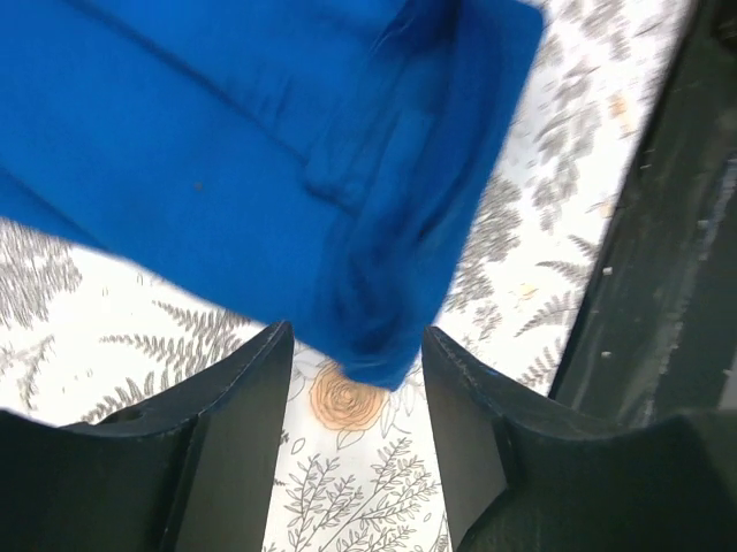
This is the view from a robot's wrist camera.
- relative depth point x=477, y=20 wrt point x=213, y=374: 5 inches
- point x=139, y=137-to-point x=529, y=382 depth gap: 2 inches
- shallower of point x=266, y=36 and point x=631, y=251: point x=266, y=36
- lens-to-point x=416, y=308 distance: 9 inches
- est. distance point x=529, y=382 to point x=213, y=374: 8 inches
